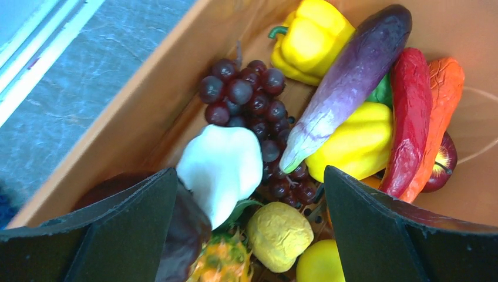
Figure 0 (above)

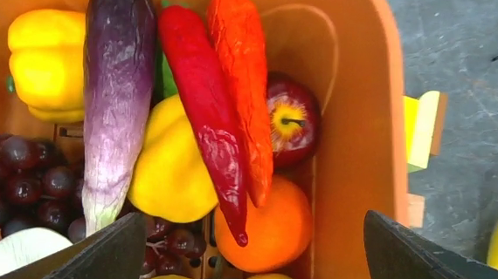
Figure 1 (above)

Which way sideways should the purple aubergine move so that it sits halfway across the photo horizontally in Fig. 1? Right.
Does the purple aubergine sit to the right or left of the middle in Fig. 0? Right.
